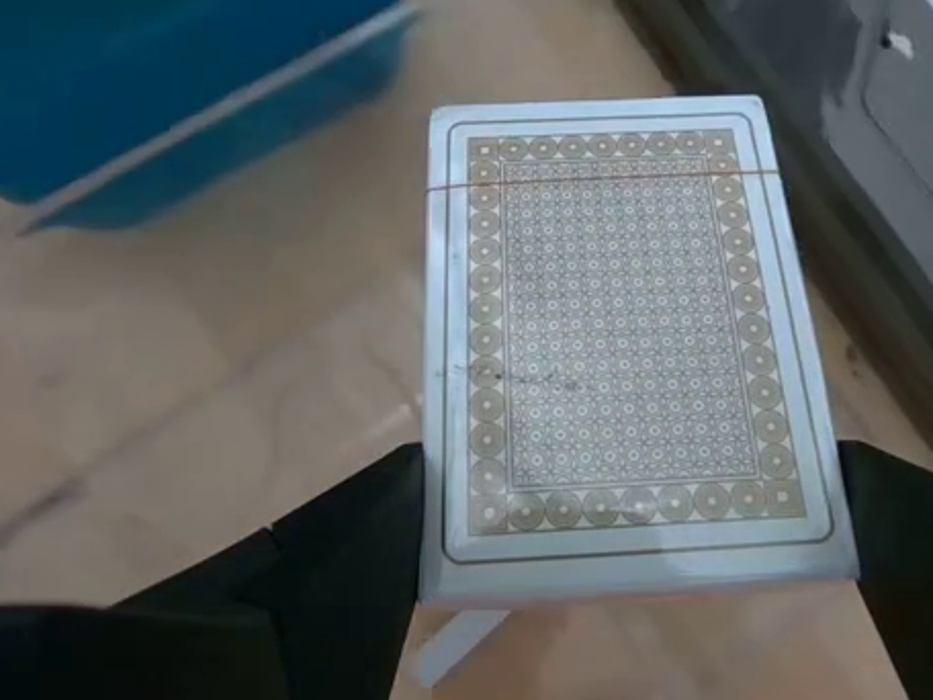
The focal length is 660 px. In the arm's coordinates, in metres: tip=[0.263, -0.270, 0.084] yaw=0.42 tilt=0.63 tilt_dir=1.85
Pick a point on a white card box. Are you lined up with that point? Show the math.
White card box: at (612, 334)
Where the gripper would land, going straight down: (629, 467)
Gap right in the image ≈ -0.004 m
Gap up in the image ≈ 0.020 m
Image right, in the arm's axes = (cos(yaw), sin(yaw)) = (cos(0.42), sin(0.42)) = (0.913, 0.408)
Image up, in the arm's axes = (-sin(yaw), cos(yaw)) = (-0.408, 0.913)
Move = gap right × image right + gap up × image up = -0.004 × (0.913, 0.408) + 0.020 × (-0.408, 0.913) = (-0.012, 0.017) m
Goal = tip + move = (0.263, -0.270) + (-0.012, 0.017) = (0.251, -0.253) m
Length of the move = √((-0.012)² + 0.017²) = 0.021 m
Lined up (within 0.02 m)? 0.021 ≥ 0.02, so no
